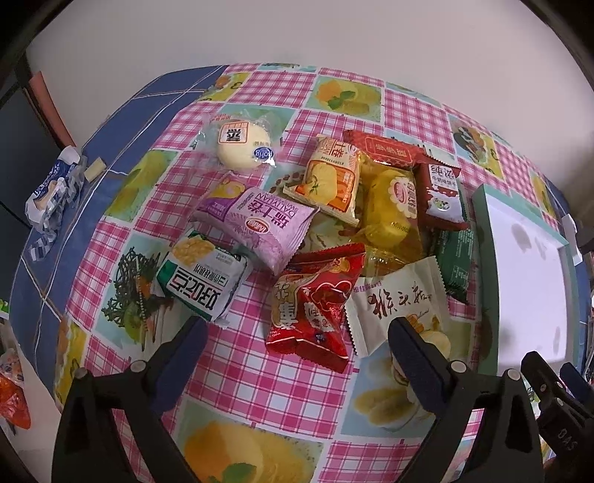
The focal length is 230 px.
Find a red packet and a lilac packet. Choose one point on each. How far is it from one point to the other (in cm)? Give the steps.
Red packet: at (310, 294), depth ≈ 12.9 cm
Lilac packet: at (264, 222), depth ≈ 16.7 cm
Offset in the image plane ≈ 5.6 cm
Depth offset = 16.7 - 12.9 = 3.8 cm
Total distance = sqrt(offset in the image plane^2 + depth offset^2) = sqrt(5.6^2 + 3.8^2) = 6.8 cm
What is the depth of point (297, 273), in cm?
15.6
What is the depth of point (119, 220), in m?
0.20
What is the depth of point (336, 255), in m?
0.15
